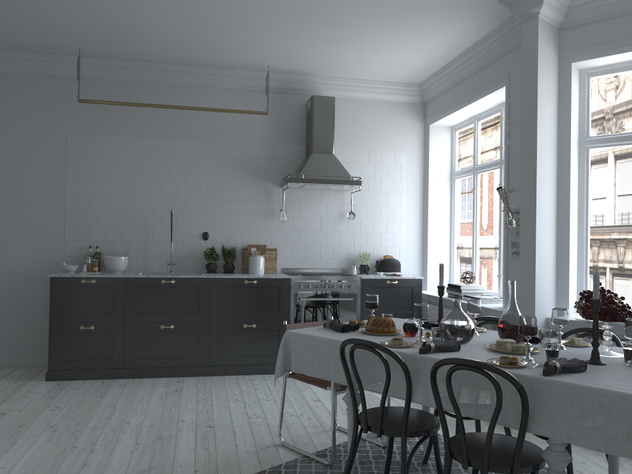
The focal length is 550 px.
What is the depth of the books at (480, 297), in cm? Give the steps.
Edges: (462, 296), (502, 297)
True span ≈ 39.2 cm
Span in the image = sqrt((502 - 462)^2 + (297 - 296)^2) = 40 px
Distance from the camera = focal length * true span / span in the image = 550 * 39.2 / 40 = 539.0 cm
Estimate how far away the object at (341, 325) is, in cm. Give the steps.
Edges: (323, 323), (358, 329)
True span ≈ 21.8 cm
Span in the image = sqrt((358 - 323)^2 + (329 - 323)^2) = 36 px
Distance from the camera = focal length * true span / span in the image = 550 * 21.8 / 36 = 333.1 cm
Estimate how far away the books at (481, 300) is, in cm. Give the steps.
Edges: (463, 299), (503, 301)
True span ≈ 39.2 cm
Span in the image = sqrt((503 - 463)^2 + (301 - 299)^2) = 40 px
Distance from the camera = focal length * true span / span in the image = 550 * 39.2 / 40 = 539.0 cm
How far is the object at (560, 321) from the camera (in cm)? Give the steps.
Edges: (561, 307), (559, 348)
True span ≈ 21.8 cm
Span in the image = sqrt((561 - 559)^2 + (348 - 307)^2) = 41 px
Distance from the camera = focal length * true span / span in the image = 550 * 21.8 / 41 = 292.4 cm
